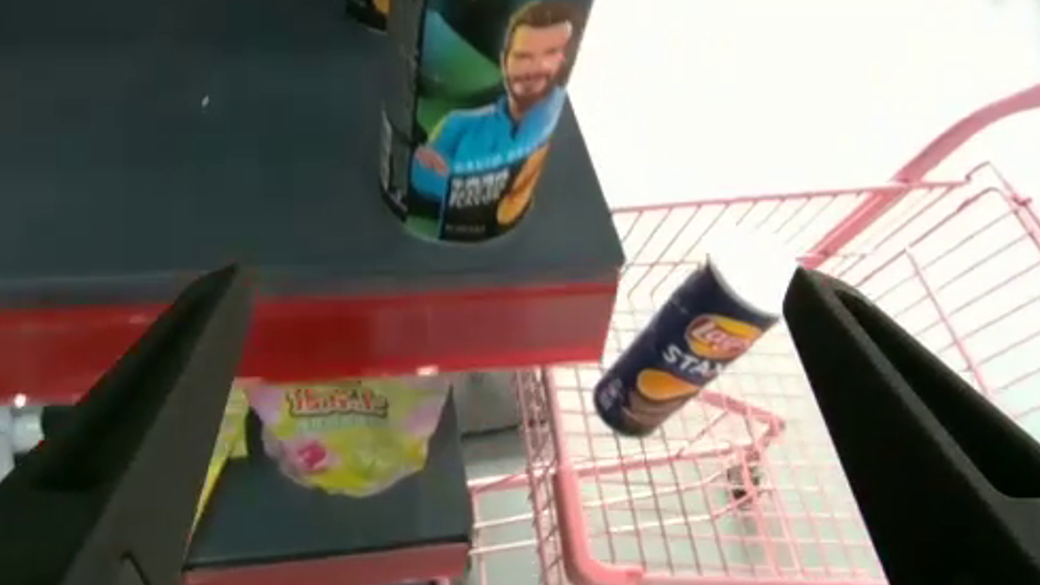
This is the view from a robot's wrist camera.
Prompt: Find the distance between the green-black can located at <496, 77> and the blue can located at <681, 347>. Give it in m. Reply in plain English.
Response: Approximately 0.344 m.

Prompt: How far away from the viewer does the green-black can located at <496, 77> sit in m? Reply in plain English.
Response: It's 0.209 m away.

Prompt: Tell me if the blue can located at <681, 347> would slide into a 0.086 m opening without touching the sides.
Response: yes

